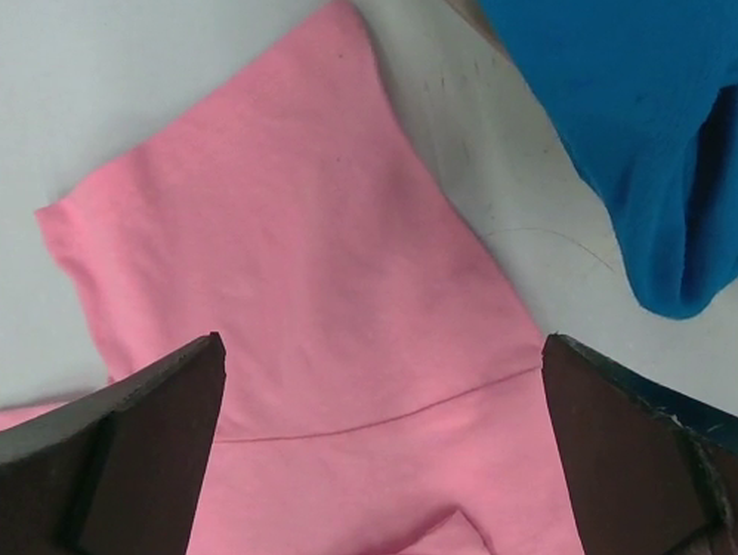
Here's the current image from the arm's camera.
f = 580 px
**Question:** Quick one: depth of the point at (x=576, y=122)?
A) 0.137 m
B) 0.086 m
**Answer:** A

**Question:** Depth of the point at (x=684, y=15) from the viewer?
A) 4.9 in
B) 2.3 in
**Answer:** A

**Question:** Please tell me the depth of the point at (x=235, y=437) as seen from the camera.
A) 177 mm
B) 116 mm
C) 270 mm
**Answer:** C

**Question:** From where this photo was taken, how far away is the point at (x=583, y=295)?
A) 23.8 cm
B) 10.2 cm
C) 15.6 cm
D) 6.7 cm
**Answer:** A

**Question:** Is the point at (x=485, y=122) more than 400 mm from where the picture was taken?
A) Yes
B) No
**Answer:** B

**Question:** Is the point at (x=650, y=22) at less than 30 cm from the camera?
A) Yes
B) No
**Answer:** A

